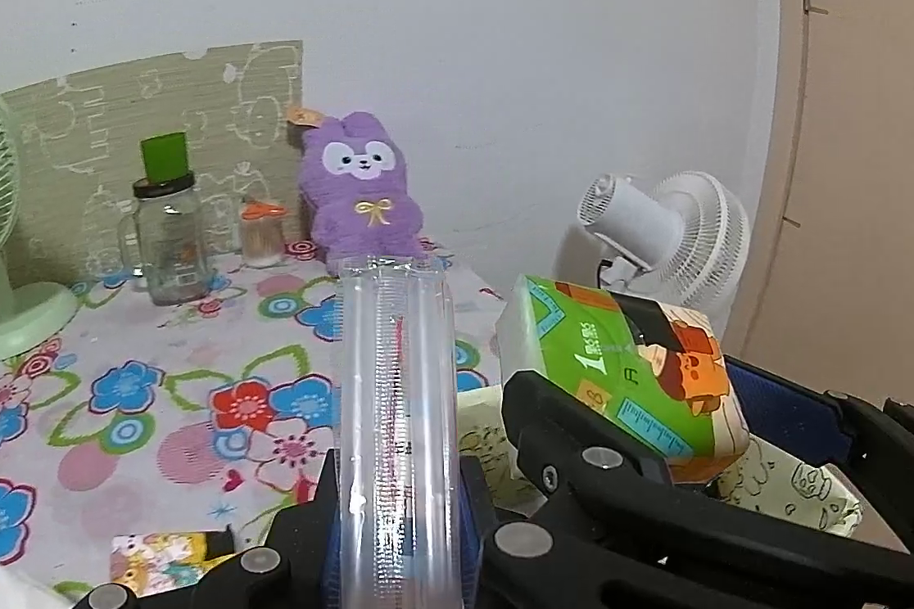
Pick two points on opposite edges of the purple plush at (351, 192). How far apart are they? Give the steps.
Real span ≈ 12.5 cm
Edge pixels: (306, 202), (407, 182)
Span in pixels = √((407 - 306)² + (202 - 182)²) = 103 px
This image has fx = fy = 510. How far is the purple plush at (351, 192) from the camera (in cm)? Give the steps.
Distance from the camera = focal length · real span / span in pixels = 510 · 12.5 / 103 = 61.9 cm
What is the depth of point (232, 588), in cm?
6.7
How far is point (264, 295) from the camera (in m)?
0.55
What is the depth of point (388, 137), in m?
0.63
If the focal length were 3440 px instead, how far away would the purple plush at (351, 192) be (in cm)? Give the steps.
Distance from the camera = focal length · real span / span in pixels = 3440 · 12.5 / 103 = 417.5 cm
